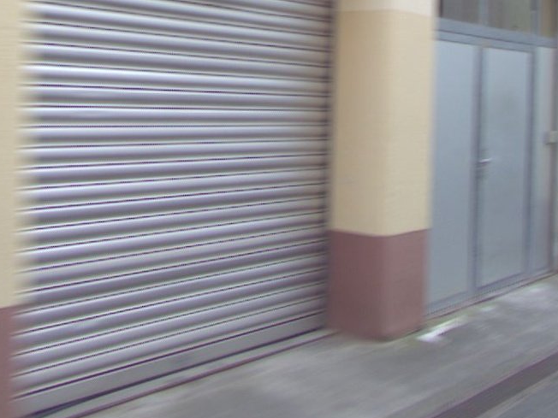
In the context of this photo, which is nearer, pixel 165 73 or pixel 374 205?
pixel 165 73

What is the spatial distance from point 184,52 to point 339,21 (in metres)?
1.53

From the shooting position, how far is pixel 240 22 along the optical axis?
16.2ft

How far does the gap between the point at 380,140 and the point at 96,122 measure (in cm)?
219

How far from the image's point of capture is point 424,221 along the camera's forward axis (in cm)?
602

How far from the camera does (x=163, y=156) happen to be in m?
4.52

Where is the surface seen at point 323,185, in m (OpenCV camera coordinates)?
(0.28, -0.16, 5.85)

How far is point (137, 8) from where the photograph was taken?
4.29 meters

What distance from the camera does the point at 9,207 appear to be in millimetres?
3758

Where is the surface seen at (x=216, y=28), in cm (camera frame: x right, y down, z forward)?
(-35, -98, 475)

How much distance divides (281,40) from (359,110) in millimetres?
762

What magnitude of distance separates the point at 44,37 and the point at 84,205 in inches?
32.4

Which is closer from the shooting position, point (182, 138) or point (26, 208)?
point (26, 208)

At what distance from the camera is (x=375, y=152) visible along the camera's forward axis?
5.72m

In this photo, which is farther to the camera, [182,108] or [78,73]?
[182,108]

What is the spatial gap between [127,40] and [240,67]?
100 centimetres

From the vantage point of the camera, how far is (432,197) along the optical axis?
6.09m

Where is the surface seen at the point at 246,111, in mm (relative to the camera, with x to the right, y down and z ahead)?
(-201, -562, 5079)

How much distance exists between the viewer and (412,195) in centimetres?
587

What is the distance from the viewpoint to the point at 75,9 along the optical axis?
3.92 meters

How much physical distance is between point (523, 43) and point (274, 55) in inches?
126

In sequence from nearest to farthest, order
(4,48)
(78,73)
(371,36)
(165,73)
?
(4,48) < (78,73) < (165,73) < (371,36)

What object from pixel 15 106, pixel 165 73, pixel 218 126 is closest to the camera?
pixel 15 106
